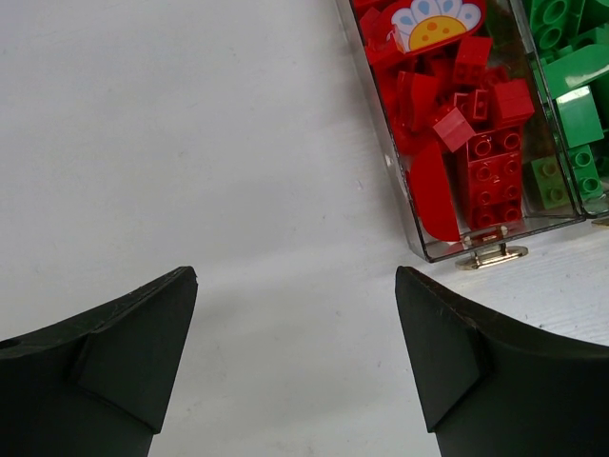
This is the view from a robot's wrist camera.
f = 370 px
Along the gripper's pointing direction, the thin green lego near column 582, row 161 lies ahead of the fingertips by 0.09 metres.
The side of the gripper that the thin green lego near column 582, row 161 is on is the right.
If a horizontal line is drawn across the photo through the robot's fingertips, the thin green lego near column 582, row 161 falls above it.
